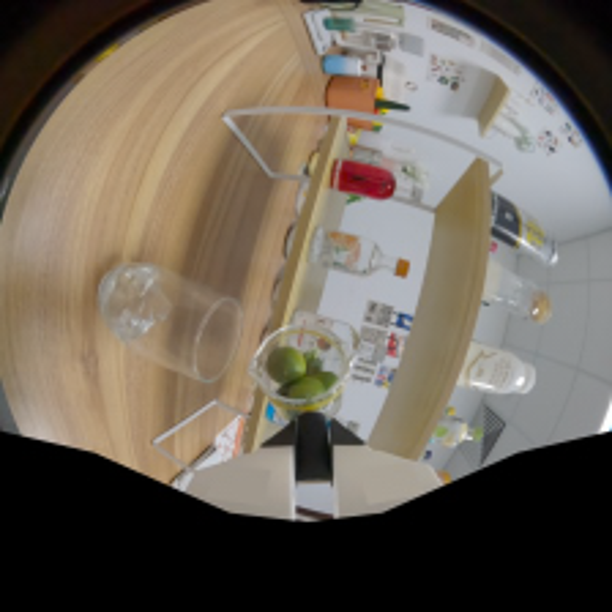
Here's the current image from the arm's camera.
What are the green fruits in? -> a clear container
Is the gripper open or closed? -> The gripper looks closed.
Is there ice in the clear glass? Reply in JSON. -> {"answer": "yes"}
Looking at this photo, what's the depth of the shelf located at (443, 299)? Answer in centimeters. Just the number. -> 25.0
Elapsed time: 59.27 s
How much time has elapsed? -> The elapsed time is 59.27 s.
